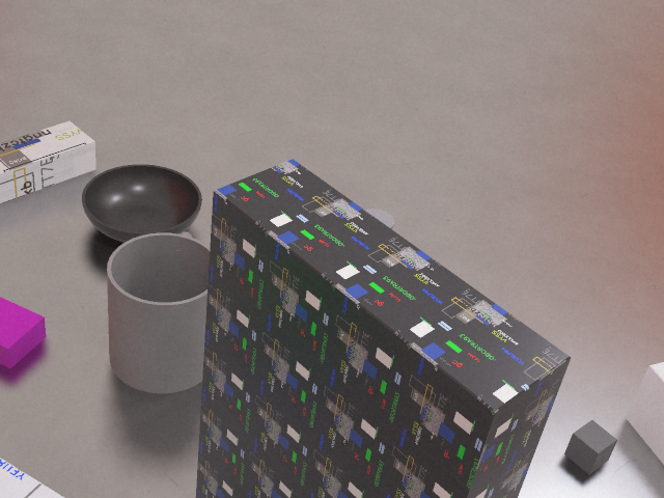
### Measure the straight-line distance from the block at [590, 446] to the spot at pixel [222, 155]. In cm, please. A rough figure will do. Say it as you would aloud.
fifty-one centimetres

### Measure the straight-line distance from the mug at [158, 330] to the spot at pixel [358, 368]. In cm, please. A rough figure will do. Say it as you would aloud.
twenty-nine centimetres

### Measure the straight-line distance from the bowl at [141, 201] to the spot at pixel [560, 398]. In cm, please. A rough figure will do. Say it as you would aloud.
forty-five centimetres

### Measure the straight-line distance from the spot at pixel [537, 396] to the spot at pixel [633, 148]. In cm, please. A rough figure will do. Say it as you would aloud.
eighty centimetres

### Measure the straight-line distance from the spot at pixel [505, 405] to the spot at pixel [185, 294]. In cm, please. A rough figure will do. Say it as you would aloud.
forty-five centimetres

